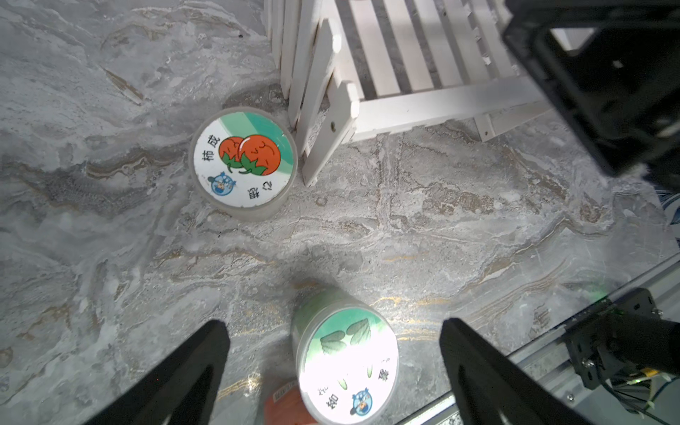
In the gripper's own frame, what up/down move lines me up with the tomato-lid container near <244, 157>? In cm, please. Shift 3.1 centimetres up.
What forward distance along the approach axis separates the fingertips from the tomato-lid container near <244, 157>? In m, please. Close to 0.121 metres.
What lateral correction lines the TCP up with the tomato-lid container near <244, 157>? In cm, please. About 7.2 centimetres to the left.
